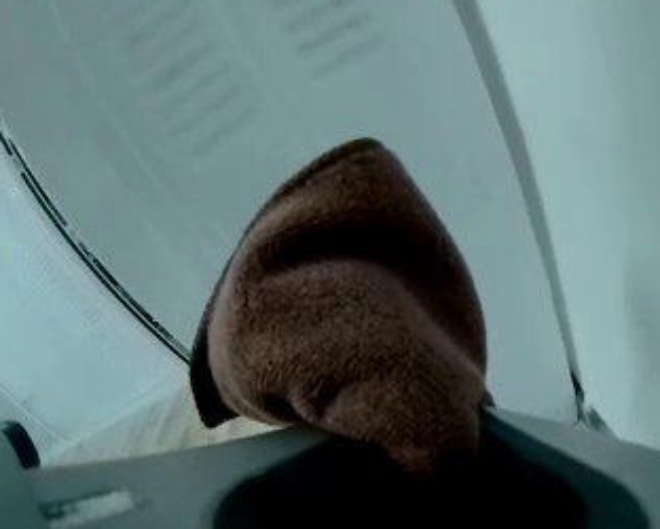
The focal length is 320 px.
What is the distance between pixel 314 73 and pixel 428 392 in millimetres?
169

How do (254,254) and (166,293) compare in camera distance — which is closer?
(254,254)

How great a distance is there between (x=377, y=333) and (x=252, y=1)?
0.177 meters

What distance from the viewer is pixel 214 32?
15.4 centimetres

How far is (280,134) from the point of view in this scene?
0.600ft

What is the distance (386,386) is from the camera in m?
0.078

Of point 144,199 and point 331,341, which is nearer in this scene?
point 331,341

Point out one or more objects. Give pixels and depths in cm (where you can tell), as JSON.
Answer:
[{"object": "white water dispenser", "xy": [161, 62]}, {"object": "folded brown cloth", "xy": [352, 305], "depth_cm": 8.4}]

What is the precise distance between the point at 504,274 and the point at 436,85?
0.158 meters

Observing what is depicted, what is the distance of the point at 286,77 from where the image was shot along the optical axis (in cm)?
16.7

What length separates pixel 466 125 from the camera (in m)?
0.179

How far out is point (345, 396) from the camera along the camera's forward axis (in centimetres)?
8.0

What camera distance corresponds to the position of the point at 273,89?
170 mm

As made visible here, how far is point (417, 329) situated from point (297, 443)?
0.043 meters

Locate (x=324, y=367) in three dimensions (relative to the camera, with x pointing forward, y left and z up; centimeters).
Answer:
(8.1, 0.2, -2.6)

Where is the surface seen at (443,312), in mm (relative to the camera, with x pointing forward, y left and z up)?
(94, -34, -15)

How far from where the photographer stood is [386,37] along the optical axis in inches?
6.11

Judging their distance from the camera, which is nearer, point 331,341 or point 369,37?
point 331,341
